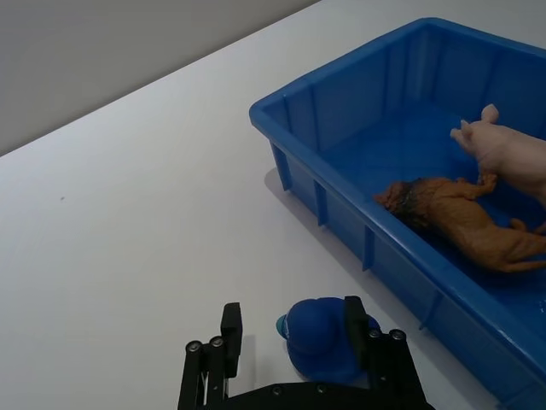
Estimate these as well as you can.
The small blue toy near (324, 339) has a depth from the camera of 15.0 cm.
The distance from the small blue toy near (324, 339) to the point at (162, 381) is 10.7 cm.
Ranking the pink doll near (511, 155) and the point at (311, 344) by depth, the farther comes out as the pink doll near (511, 155).
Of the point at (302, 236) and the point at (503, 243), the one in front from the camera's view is the point at (503, 243).
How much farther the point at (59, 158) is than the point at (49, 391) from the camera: 15.3 cm.
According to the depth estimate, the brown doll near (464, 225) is 18.3 cm from the camera.
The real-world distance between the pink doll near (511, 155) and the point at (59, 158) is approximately 39.9 cm.
